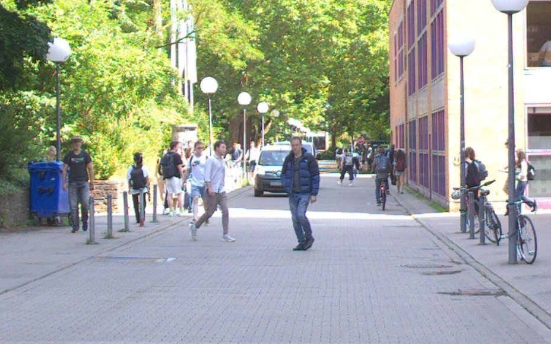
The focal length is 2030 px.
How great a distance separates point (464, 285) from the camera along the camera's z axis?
2373cm

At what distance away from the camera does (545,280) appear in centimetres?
2396

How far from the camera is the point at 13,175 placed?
41.5 metres

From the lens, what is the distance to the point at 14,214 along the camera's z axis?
4088 cm

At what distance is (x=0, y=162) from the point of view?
42345mm

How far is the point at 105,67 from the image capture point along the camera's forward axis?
52.2 meters

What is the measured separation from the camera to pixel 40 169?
43.5 metres

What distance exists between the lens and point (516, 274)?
25.3m

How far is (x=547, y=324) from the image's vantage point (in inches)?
717
